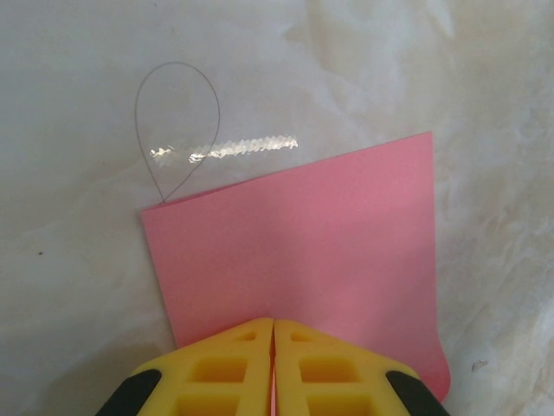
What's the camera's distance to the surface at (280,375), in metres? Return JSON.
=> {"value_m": 0.063}
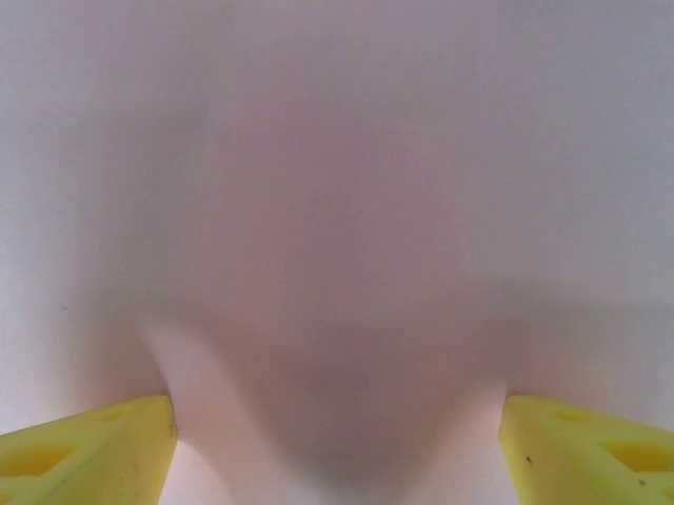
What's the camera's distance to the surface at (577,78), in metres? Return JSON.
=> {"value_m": 0.066}
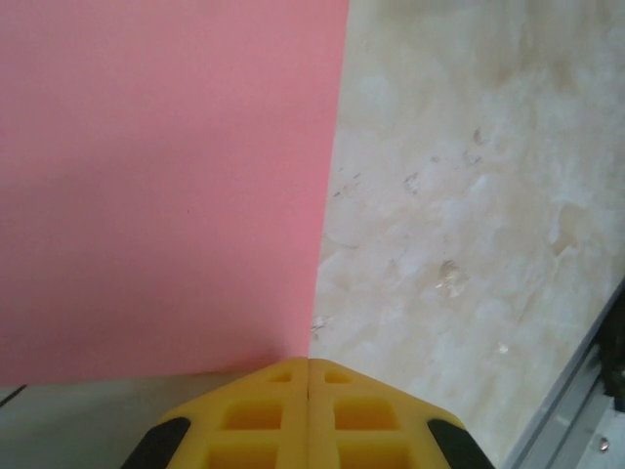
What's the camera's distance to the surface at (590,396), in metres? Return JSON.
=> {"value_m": 0.243}
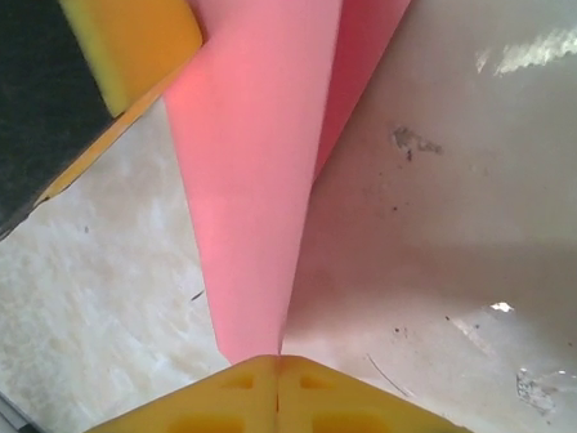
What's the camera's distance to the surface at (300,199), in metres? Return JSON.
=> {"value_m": 0.126}
